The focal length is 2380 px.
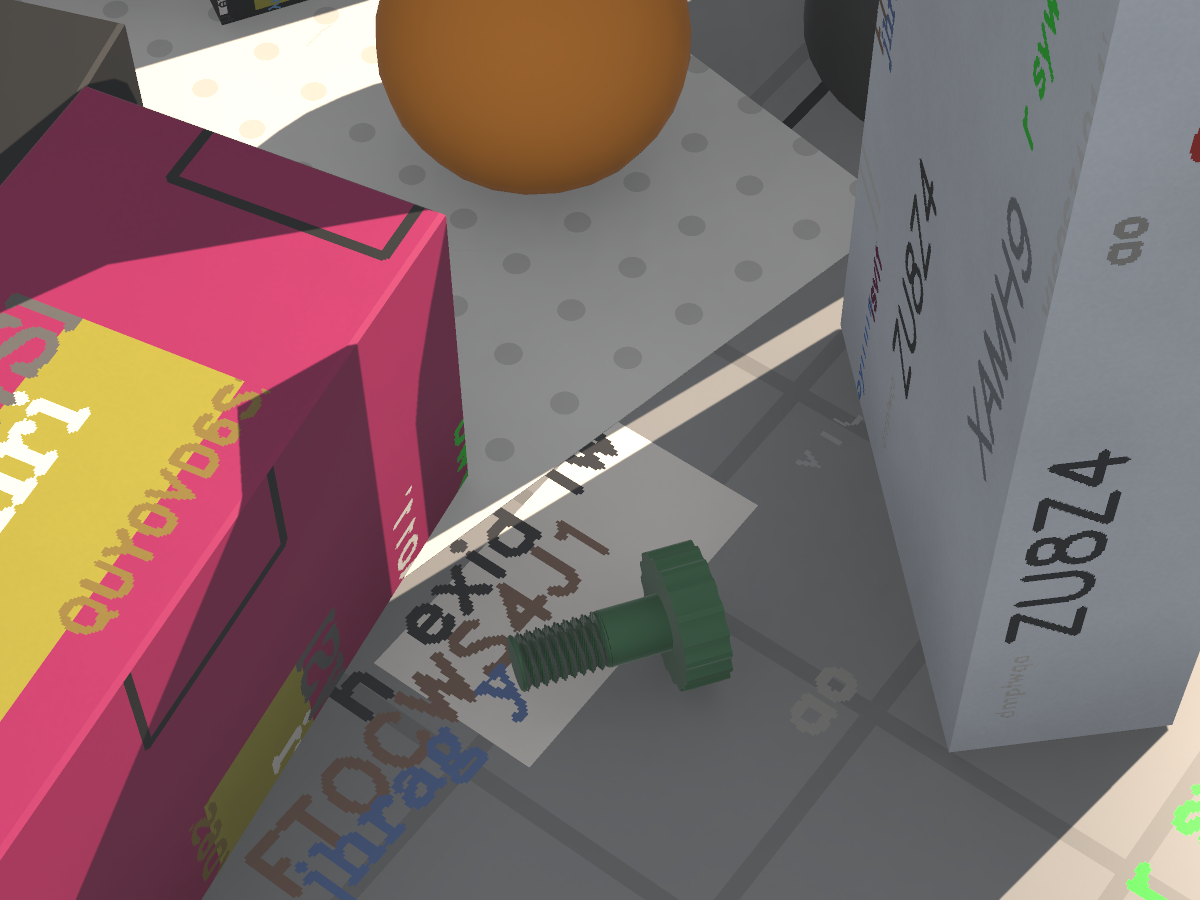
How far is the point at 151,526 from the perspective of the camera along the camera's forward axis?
1.094 feet

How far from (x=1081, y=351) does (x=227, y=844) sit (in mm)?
159

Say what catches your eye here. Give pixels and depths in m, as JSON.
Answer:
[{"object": "bolt", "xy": [639, 628], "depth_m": 0.387}]

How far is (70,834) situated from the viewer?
321 millimetres

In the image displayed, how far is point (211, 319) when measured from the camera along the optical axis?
35.6 centimetres

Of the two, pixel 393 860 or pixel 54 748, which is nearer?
pixel 54 748

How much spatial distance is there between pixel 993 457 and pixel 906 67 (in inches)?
2.62

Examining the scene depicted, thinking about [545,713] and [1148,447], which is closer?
[1148,447]

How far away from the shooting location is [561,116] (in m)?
0.429

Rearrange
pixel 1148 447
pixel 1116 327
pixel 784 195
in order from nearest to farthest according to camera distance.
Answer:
pixel 1116 327 < pixel 1148 447 < pixel 784 195

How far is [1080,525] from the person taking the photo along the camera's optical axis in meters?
0.341

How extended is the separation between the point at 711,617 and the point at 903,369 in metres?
0.052

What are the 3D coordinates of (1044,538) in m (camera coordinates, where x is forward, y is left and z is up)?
(0.342, -0.064, -0.013)

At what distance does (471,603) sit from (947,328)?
0.101 m

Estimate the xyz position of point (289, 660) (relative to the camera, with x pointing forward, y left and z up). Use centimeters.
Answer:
(37.4, 4.9, -3.3)

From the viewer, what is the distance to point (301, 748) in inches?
15.46

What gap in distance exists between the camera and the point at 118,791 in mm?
331

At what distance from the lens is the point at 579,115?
0.430 meters
